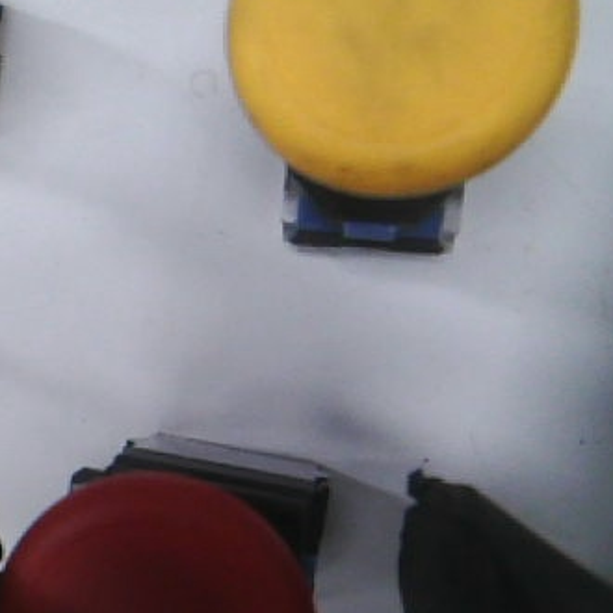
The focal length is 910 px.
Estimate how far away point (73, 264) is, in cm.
18.2
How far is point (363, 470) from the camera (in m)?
0.17
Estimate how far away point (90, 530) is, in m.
0.10
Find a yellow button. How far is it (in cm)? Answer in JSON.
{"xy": [398, 60], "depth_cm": 9.9}
